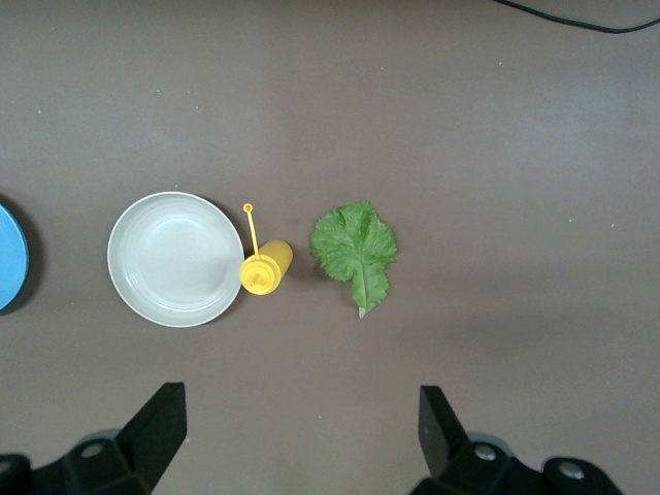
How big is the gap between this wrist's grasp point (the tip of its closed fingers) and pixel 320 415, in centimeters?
51.0

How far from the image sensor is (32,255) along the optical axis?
594mm

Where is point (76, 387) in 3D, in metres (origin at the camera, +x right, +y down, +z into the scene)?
(-0.405, 0.219, 0.625)

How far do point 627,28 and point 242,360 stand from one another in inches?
28.55

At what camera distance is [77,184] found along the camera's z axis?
578mm

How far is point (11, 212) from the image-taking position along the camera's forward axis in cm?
58.4

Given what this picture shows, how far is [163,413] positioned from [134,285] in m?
0.516

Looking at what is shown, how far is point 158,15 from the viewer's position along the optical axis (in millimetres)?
541

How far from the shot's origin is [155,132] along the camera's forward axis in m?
0.566

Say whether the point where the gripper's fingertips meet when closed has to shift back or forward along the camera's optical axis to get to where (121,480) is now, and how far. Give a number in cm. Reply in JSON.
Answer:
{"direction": "back", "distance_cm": 7.3}

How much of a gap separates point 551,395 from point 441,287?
253 millimetres

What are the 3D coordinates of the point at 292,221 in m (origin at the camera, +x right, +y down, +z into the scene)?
(-0.059, -0.041, 0.585)

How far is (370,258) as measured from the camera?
0.574 m

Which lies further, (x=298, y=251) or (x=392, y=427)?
(x=392, y=427)

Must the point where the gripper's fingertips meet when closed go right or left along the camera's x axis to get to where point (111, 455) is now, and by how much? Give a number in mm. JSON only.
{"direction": "left", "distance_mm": 48}

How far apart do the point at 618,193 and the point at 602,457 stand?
426 millimetres

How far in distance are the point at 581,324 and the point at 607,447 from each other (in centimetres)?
21.7

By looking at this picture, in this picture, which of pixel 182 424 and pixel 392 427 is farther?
pixel 392 427

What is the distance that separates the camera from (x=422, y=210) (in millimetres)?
583

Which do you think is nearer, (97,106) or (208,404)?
(97,106)

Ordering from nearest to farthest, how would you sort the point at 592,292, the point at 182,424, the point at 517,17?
the point at 182,424 < the point at 517,17 < the point at 592,292

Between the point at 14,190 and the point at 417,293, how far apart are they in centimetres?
61.3

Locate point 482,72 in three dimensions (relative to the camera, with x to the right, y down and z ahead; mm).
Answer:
(208, -246, 552)

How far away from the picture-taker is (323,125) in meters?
0.564

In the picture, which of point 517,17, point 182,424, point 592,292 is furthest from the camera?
point 592,292

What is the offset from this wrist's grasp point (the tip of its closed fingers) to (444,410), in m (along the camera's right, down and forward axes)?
(0.047, -0.008, -0.037)

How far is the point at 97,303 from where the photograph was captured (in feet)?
1.984
